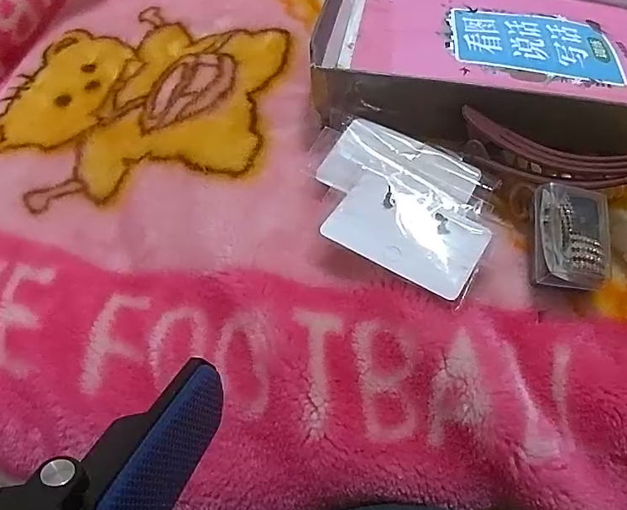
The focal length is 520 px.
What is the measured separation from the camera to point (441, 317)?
19.9 cm

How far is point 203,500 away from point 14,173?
8.30 inches

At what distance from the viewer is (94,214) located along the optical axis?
261 millimetres

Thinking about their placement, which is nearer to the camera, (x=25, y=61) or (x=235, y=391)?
(x=235, y=391)

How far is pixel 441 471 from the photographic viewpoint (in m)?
0.181

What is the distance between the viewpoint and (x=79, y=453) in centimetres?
19.2

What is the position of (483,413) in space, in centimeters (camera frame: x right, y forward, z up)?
(6.1, 17.9, -6.0)

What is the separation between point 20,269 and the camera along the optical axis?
0.232 metres

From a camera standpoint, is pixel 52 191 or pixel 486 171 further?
pixel 52 191

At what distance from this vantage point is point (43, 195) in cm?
26.4

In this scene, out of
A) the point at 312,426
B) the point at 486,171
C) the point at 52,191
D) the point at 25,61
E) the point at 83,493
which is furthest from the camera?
the point at 25,61

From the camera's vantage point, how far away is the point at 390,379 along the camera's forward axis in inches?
7.65

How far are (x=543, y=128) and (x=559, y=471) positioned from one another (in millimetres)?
176

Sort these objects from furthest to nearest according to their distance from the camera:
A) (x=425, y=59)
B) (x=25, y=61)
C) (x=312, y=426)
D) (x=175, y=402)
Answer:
(x=25, y=61) > (x=425, y=59) > (x=312, y=426) > (x=175, y=402)

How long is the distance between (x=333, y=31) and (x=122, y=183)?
0.161 metres

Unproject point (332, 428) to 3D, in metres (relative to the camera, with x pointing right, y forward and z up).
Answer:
(0.005, 0.187, -0.065)

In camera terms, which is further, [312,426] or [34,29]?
[34,29]

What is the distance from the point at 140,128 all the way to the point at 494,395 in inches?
9.52

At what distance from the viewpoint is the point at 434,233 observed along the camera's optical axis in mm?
213

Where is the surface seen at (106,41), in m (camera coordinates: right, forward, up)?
(-0.172, 0.362, 0.161)

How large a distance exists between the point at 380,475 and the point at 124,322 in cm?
12.6

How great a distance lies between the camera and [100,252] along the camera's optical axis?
0.247 meters

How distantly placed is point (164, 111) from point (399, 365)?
0.207 metres
